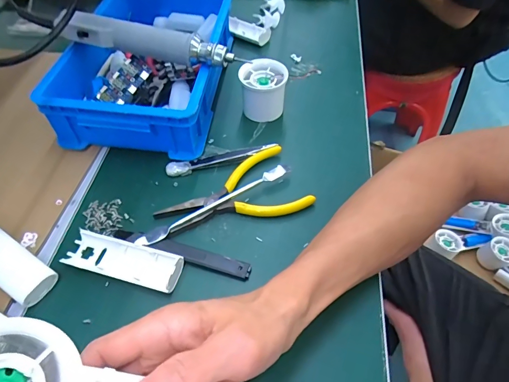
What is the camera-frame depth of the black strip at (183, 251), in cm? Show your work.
Edges: (115, 231), (250, 273)
Physical span parallel to the image plane ≈ 13.0 cm
Apparent span = √((250 - 115)² + (273 - 231)²) = 141 px
Focal length ≈ 360 px
Distance = focal length · physical span / apparent span = 360 · 13.0 / 141 = 33.2 cm
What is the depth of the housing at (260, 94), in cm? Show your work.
Edges: (263, 58), (263, 122)
Physical span parallel to the image plane ≈ 7.8 cm
Apparent span = 122 - 58 = 64 px
Distance = focal length · physical span / apparent span = 360 · 7.8 / 64 = 43.9 cm
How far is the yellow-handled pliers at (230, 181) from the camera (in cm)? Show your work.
Edges: (155, 217), (277, 145)
Physical span parallel to the image plane ≈ 14.4 cm
Apparent span = √((277 - 155)² + (217 - 145)²) = 142 px
Distance = focal length · physical span / apparent span = 360 · 14.4 / 142 = 36.5 cm
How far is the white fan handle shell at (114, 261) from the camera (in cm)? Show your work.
Edges: (74, 242), (181, 273)
Physical span parallel to the image plane ≈ 9.9 cm
Apparent span = √((181 - 74)² + (273 - 242)²) = 111 px
Distance = focal length · physical span / apparent span = 360 · 9.9 / 111 = 32.1 cm
